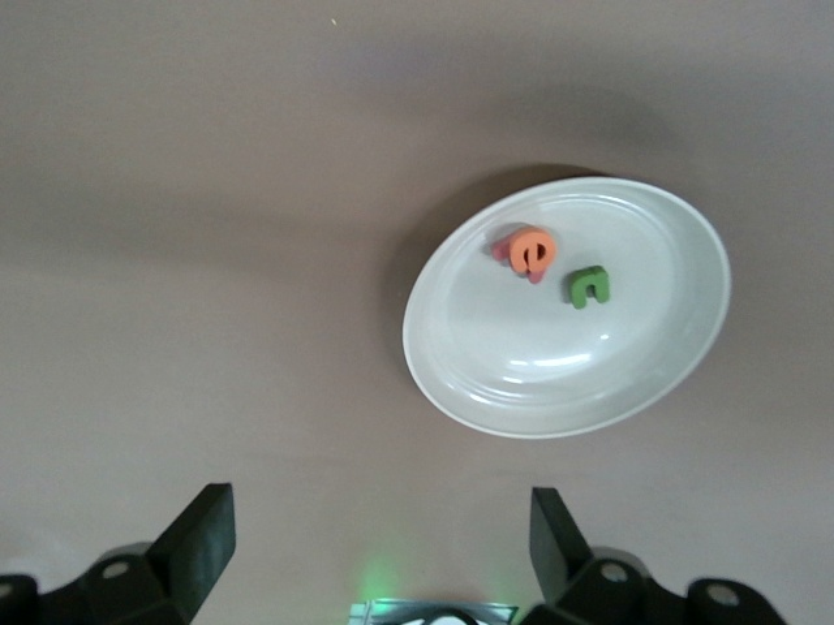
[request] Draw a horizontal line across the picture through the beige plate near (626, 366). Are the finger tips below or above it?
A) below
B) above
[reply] A
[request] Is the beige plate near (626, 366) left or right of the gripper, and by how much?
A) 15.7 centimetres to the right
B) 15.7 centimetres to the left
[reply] A
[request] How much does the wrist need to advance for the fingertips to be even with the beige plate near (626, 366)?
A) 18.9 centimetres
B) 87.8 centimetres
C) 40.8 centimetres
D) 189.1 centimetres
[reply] A
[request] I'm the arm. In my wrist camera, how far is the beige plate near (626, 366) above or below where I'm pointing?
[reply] 0.1 centimetres up
